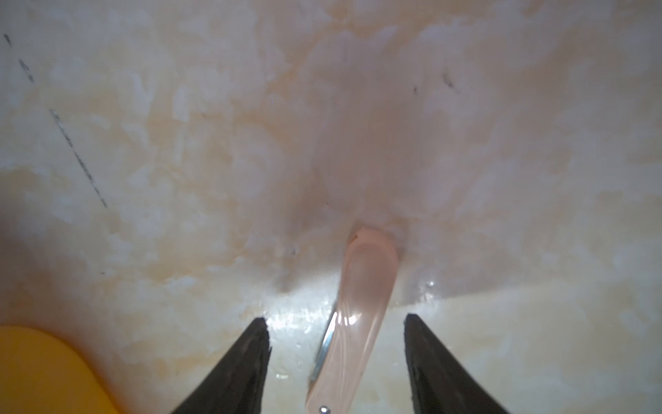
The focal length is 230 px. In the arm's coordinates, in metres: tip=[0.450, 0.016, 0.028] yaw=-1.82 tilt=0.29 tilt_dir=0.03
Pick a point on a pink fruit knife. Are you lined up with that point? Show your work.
Pink fruit knife: at (366, 280)
Going straight down, the gripper lands at: (335, 315)
Offset right in the picture ≈ 0.014 m
Offset up in the picture ≈ 0.018 m
Picture right, in the arm's axes = (cos(yaw), sin(yaw)) = (cos(-1.82), sin(-1.82)) = (-0.247, -0.969)
Picture up, in the arm's axes = (-sin(yaw), cos(yaw)) = (0.969, -0.247)
Move = offset right × picture right + offset up × picture up = 0.014 × (-0.247, -0.969) + 0.018 × (0.969, -0.247) = (0.014, -0.018) m
Target = tip + move = (0.450, 0.016) + (0.014, -0.018) = (0.464, -0.002) m
Distance to move = √(0.014² + (-0.018)²) = 0.023 m
Lined up (within 0.02 m)? 0.023 ≥ 0.02, so no
